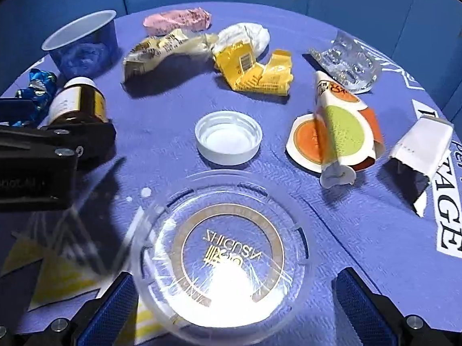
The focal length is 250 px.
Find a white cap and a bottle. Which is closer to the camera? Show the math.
White cap: pixel (228, 137), depth ≈ 14.7 cm
Bottle: pixel (77, 100), depth ≈ 11.8 cm
Comparison: 11.8 < 14.7
Closer to the camera: bottle
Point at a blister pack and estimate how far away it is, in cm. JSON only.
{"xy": [348, 65], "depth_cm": 20.4}
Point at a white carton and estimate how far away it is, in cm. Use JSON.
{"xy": [422, 153], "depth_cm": 12.3}
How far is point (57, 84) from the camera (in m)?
0.197
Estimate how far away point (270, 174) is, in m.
0.144
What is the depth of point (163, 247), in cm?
12.2
